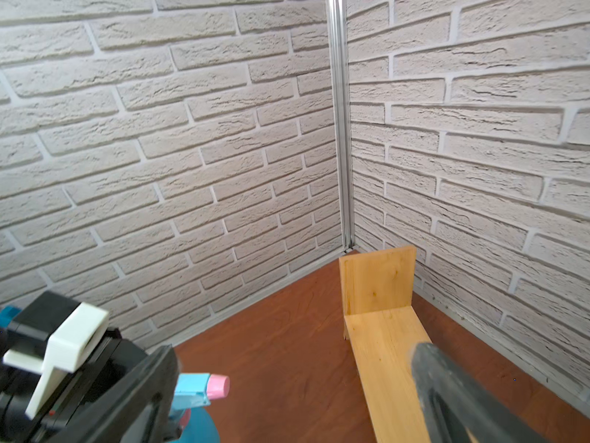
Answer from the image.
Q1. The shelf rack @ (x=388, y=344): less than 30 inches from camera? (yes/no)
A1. yes

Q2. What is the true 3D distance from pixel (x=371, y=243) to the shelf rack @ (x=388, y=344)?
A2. approx. 15.7 inches

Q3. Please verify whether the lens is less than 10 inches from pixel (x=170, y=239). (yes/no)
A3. no

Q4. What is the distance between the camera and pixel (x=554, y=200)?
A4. approx. 15.1 inches

